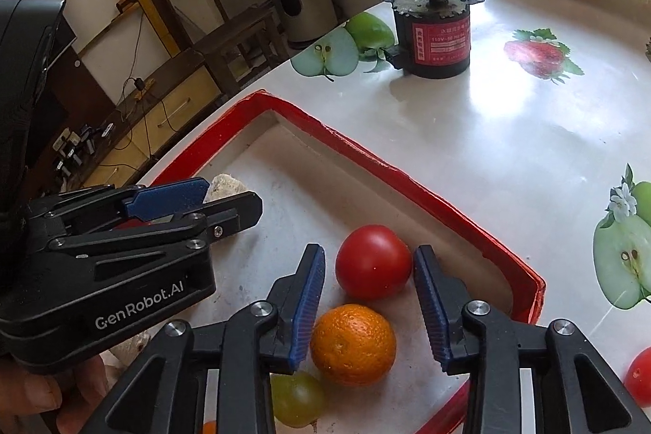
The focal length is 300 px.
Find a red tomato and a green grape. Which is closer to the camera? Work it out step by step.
Red tomato: pixel (373, 265), depth ≈ 11.2 cm
Green grape: pixel (299, 395), depth ≈ 9.0 cm
Comparison: 9.0 < 11.2
Closer: green grape
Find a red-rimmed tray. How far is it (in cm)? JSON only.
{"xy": [320, 185], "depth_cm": 17.0}
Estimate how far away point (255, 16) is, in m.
1.197
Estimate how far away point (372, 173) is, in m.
0.151
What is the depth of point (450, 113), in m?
0.193
